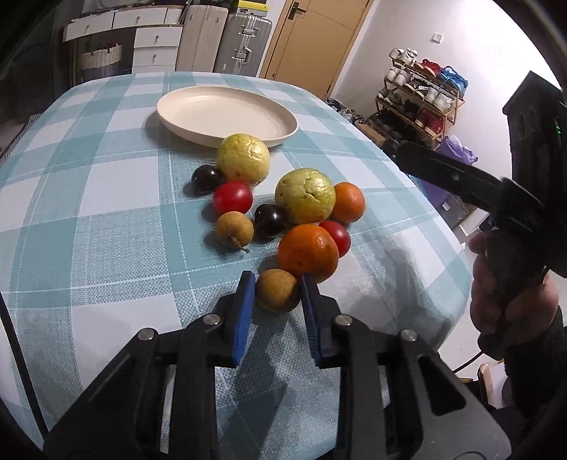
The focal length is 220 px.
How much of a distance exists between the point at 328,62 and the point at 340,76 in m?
0.290

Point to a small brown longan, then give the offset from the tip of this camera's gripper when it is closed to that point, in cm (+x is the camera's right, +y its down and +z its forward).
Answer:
(276, 290), offset (0.0, 0.5, -1.0)

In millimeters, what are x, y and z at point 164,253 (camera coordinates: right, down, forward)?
(-85, 24, 147)

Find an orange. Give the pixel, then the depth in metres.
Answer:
(307, 253), 0.134 metres

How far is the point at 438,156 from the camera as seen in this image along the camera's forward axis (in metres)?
0.093

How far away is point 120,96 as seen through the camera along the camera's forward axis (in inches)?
11.35

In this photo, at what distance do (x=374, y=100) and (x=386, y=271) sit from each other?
264.3cm

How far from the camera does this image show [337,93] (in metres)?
2.619

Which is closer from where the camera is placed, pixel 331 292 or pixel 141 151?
pixel 331 292

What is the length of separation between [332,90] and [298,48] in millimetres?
837

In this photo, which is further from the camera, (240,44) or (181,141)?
(240,44)

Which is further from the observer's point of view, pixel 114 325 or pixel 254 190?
pixel 254 190

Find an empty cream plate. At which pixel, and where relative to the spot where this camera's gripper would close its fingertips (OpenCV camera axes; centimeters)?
(227, 115), offset (-8.2, -20.7, 18.6)

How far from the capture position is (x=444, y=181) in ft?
0.313

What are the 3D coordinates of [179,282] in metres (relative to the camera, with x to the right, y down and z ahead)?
(-0.068, 0.042, 0.137)

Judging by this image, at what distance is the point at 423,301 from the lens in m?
0.196

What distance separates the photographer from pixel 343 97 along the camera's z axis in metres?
2.532

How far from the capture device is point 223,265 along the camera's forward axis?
157 mm

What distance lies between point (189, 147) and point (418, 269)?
12.69 inches

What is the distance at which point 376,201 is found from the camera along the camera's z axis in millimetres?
294
